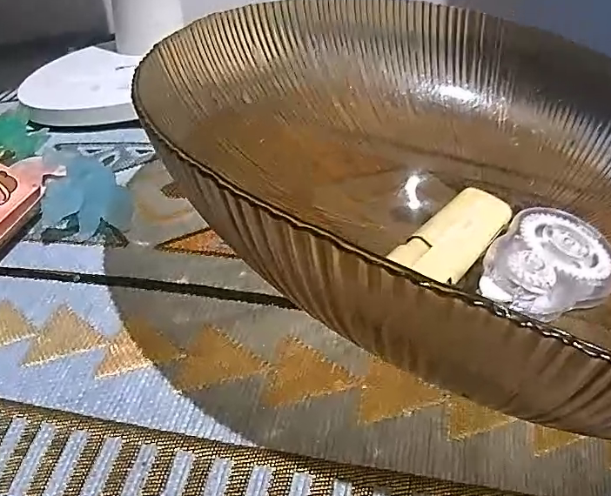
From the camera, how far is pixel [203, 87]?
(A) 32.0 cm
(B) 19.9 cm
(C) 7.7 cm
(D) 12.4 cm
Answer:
(B)
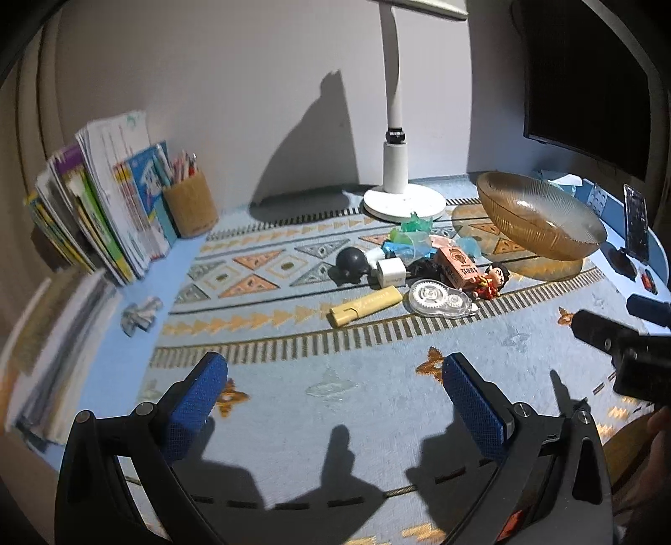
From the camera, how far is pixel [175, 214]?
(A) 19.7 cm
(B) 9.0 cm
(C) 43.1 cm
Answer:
(C)
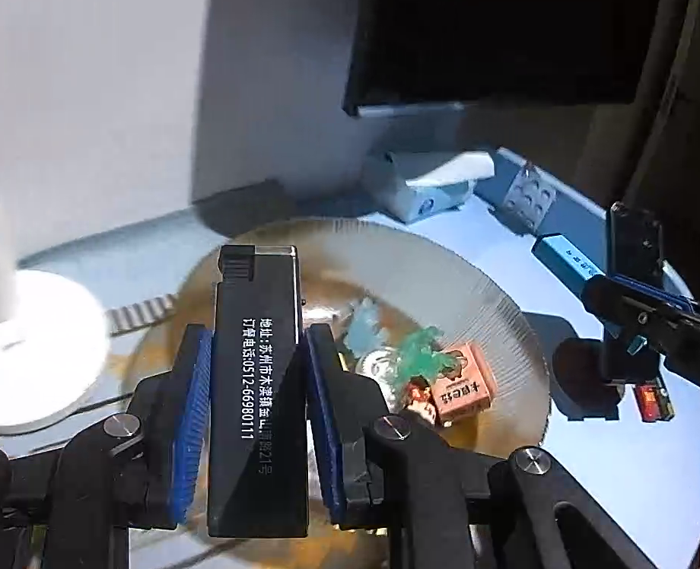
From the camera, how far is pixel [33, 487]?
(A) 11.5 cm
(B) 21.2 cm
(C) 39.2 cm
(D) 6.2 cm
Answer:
(D)
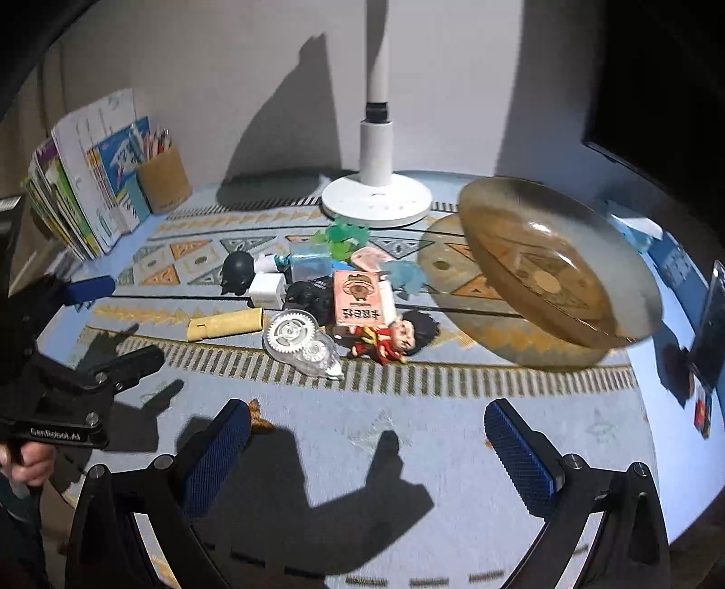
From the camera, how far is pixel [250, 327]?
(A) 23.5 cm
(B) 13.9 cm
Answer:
(A)
